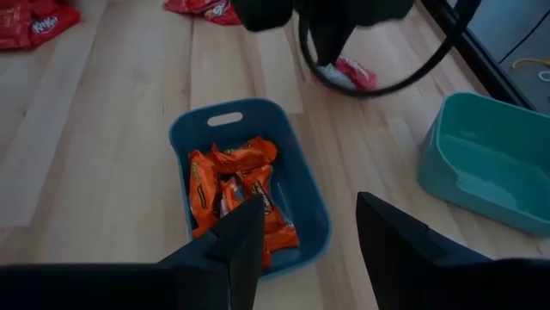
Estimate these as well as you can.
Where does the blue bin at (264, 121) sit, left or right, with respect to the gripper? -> left
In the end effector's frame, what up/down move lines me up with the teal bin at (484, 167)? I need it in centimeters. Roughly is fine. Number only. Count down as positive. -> 6
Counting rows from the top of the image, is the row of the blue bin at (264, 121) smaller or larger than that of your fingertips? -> Smaller.
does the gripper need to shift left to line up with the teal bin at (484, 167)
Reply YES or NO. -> NO.
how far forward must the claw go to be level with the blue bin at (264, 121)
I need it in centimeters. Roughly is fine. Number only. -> 18
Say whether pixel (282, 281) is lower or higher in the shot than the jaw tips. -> Lower.
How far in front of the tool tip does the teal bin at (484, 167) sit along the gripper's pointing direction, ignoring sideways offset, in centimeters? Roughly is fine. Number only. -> 18
